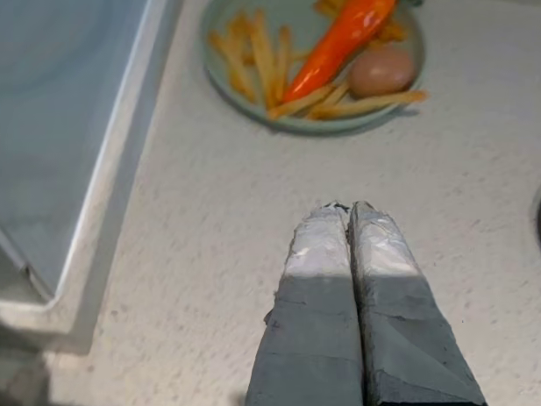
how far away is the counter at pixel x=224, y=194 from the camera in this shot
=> 0.448 m
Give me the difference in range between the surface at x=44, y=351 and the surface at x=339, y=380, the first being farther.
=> 0.291 m
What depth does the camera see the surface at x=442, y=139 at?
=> 0.488 m
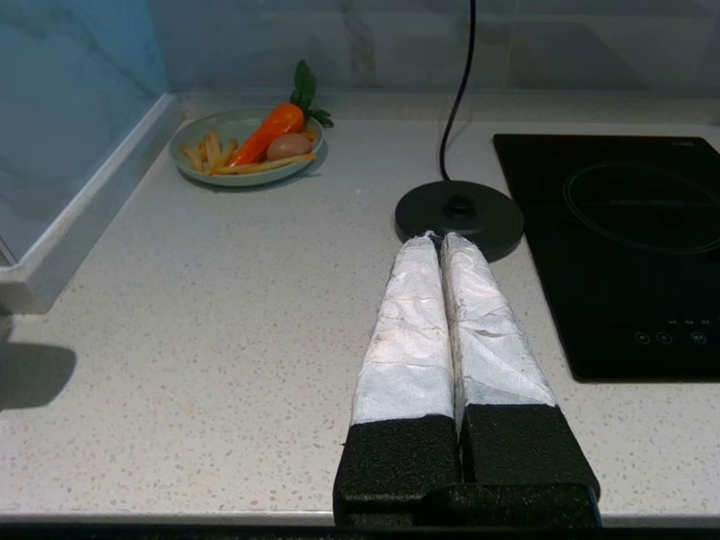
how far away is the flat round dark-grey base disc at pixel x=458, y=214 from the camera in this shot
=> 0.523 m
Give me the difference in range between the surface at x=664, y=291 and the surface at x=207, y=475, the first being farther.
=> 0.102 m
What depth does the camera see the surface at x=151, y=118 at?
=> 0.672 m
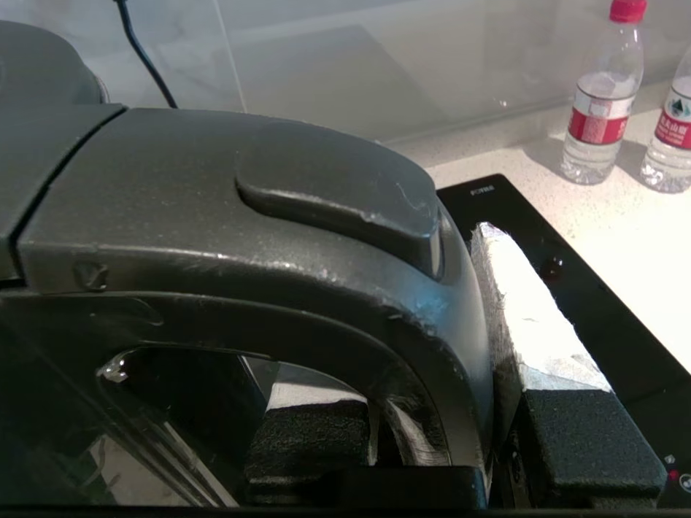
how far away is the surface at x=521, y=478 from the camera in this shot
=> 0.078 m
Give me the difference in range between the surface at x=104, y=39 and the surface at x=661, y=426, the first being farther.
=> 0.099 m
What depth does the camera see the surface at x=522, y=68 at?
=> 0.605 m
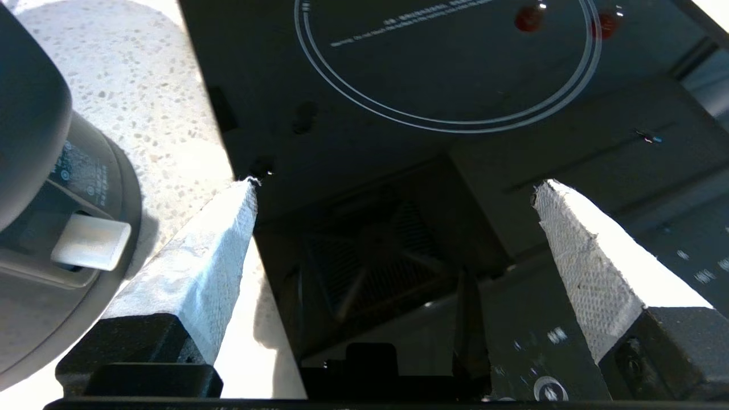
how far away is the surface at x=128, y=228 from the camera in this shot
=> 0.157 m
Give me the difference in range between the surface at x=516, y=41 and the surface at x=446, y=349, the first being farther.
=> 0.078 m
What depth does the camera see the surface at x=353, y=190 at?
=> 0.188 m
